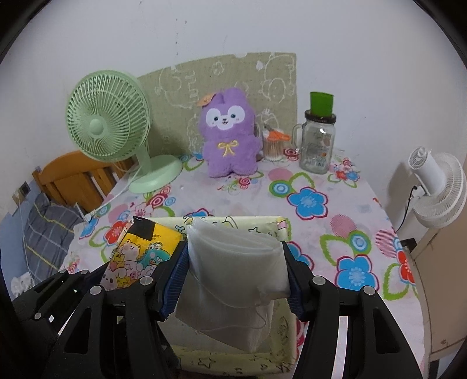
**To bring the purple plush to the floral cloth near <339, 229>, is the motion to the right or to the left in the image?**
right

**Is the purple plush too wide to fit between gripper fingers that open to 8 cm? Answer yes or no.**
Yes

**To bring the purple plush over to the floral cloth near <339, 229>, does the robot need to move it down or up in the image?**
down

